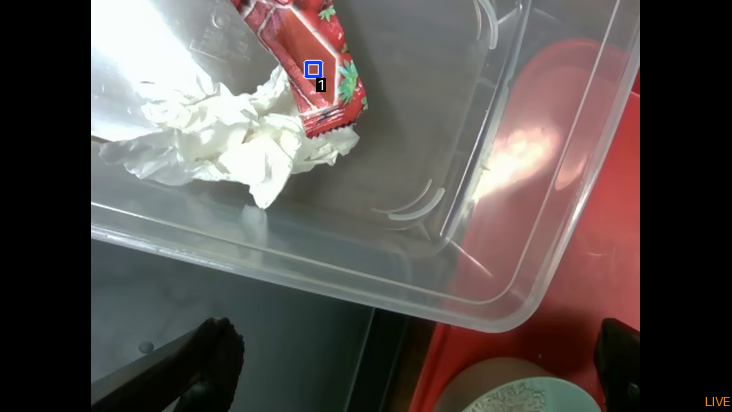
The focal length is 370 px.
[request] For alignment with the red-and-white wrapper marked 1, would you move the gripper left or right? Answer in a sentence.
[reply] Relative to the gripper, the red-and-white wrapper marked 1 is on the left.
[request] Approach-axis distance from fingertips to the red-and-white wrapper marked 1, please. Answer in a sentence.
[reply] Projected onto the approach axis, the distance from the fingertips to the red-and-white wrapper marked 1 comes to 10.8 centimeters.
